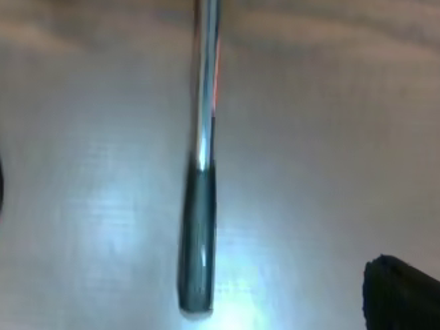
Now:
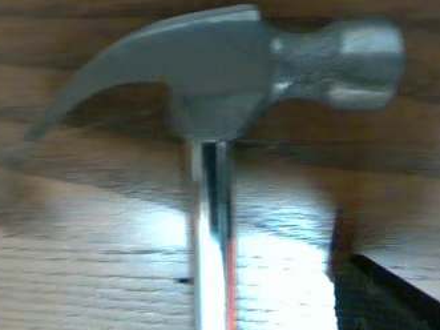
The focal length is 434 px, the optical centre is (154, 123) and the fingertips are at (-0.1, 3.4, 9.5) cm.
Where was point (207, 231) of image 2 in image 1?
[211, 32]
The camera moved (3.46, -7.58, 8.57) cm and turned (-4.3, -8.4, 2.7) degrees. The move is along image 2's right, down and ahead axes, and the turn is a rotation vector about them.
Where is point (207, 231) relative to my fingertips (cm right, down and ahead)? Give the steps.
Match in image 1: (211, 32)
Lens distortion: small
With the camera's turn undone = (211, 32) rotated by (4.3, 8.4, -2.7) degrees = (274, -10)
Parallax in y = -10 - 231 = -241 px
Pixels from centre = -10 - 123 = -133 px
Depth = (focal length * move down - pixels from centre * move ahead) / parallax = (434 * (-7.58) - (-133) * 8.57) / (-241) = (-3289.72 - (-1139.81)) / (-241) = -2149.91 / (-241) = 8.9 cm
Right of the camera = (x - centre x) * depth / focal length = (207 - 154) * 8.9 / 434 = 1.1 cm
Down from the camera = (y - centre y) * depth / focal length = (231 - 123) * 8.9 / 434 = 2.2 cm
From the fingertips = (right, down, depth) - fingertips = (1.1, 2.2, 8.9) - (-0.1, 3.4, 9.5) = (1.2, -1.2, -0.6) cm
Is that point where the fingertips would close? maybe
